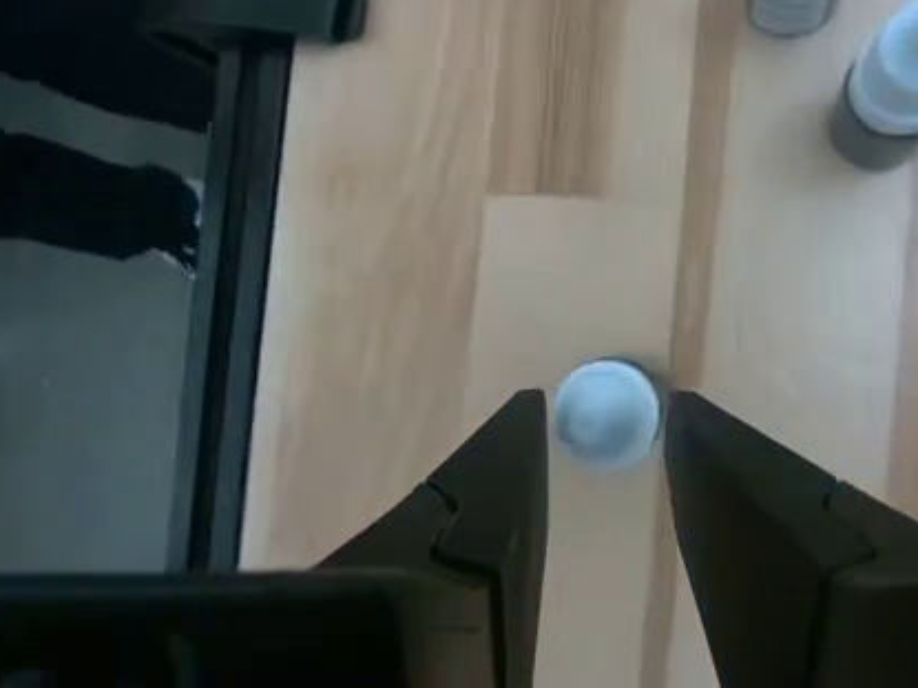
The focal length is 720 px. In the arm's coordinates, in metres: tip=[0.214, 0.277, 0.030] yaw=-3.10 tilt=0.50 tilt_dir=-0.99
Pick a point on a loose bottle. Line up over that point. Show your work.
Loose bottle: pixel (607, 412)
Spot straight below the gripper: (627, 403)
Offset right in the picture ≈ -0.004 m
Offset up in the picture ≈ -0.002 m
Picture right, in the arm's axes = (cos(yaw), sin(yaw)) = (cos(-3.10), sin(-3.10)) = (-0.999, -0.042)
Picture up, in the arm's axes = (-sin(yaw), cos(yaw)) = (0.042, -0.999)
Move = offset right * picture right + offset up * picture up = -0.004 * (-0.999, -0.042) + (-0.002) * (0.042, -0.999) = (0.004, 0.002) m
Target = tip + move = (0.214, 0.277) + (0.004, 0.002) = (0.218, 0.279) m
Length of the move = sqrt(0.004^2 + 0.002^2) = 0.004 m
Lined up before moving (within 0.02 m)? 0.004 < 0.02, so yes
